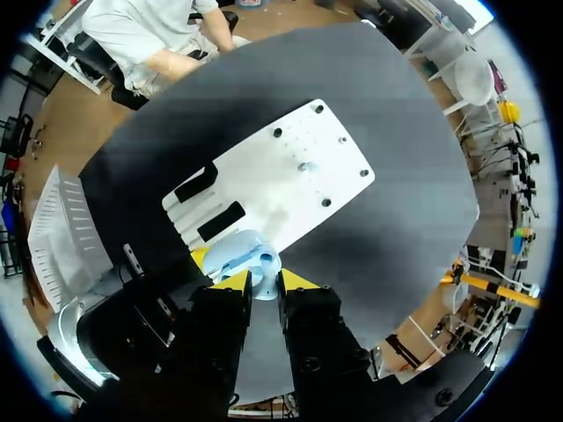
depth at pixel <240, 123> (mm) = 259
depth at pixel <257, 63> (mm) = 263
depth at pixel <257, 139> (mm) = 254
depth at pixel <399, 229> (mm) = 276
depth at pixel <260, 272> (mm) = 119
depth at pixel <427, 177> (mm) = 283
